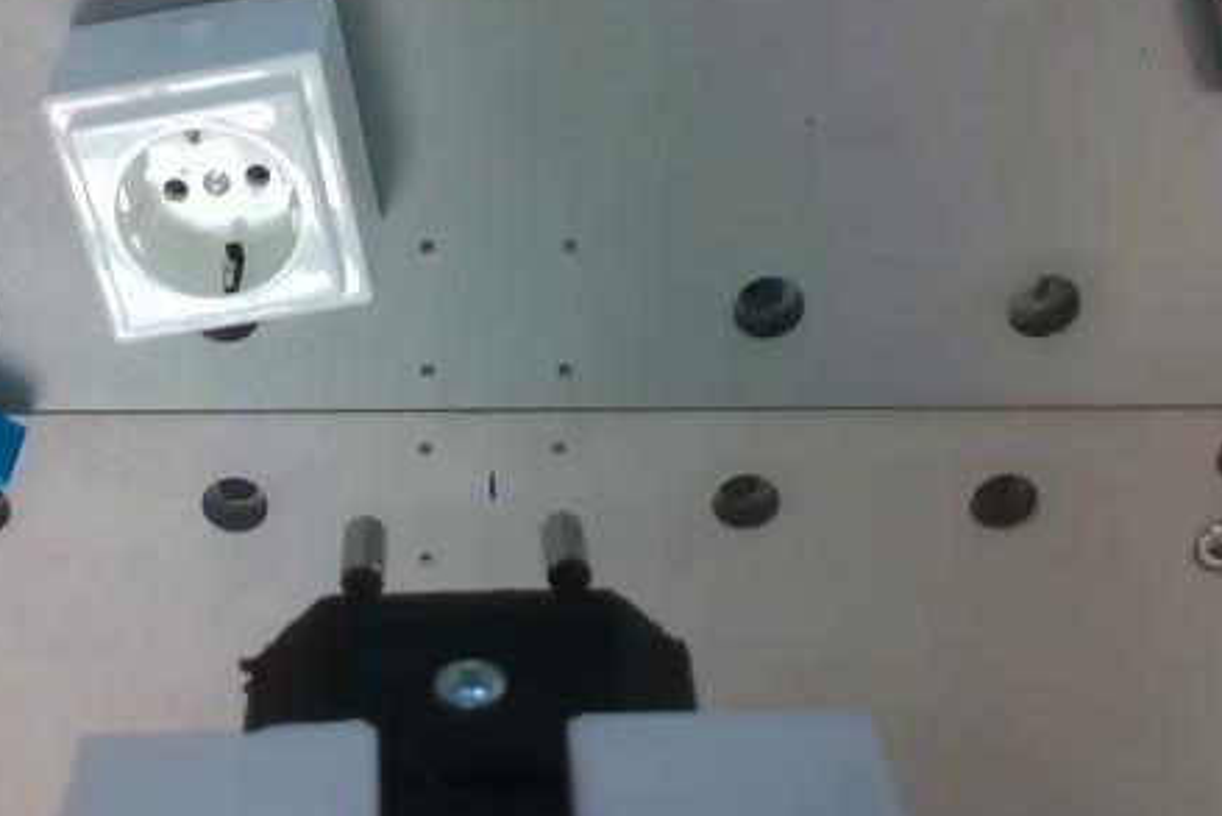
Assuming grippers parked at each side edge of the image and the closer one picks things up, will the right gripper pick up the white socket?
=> no
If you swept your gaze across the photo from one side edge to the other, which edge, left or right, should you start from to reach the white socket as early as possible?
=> left
